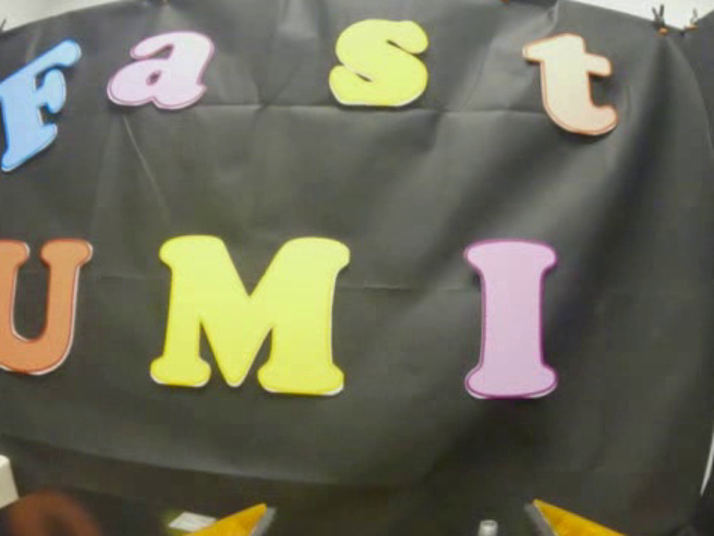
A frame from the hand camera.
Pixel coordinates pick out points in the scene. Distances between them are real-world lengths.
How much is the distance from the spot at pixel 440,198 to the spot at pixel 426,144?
About 130 millimeters
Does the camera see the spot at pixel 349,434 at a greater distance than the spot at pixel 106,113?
Nope
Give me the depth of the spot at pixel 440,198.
About 836 millimeters
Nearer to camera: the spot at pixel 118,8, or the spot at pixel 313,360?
The spot at pixel 313,360
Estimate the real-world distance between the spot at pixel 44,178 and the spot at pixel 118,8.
About 560 millimeters
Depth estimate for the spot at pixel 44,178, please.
About 853 millimeters
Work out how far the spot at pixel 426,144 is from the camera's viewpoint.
About 871 millimeters
